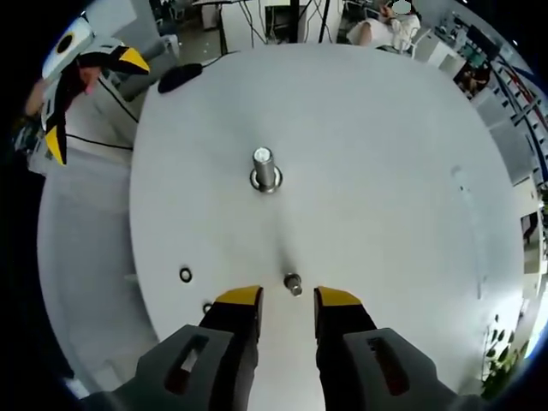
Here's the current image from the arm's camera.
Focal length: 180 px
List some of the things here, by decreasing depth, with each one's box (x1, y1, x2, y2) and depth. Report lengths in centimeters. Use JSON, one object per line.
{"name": "black computer mouse", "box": [158, 63, 203, 94], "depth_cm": 25.8}
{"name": "large silver bolt", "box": [250, 147, 283, 194], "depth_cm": 18.1}
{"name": "large silver bolt", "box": [283, 273, 302, 296], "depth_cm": 17.5}

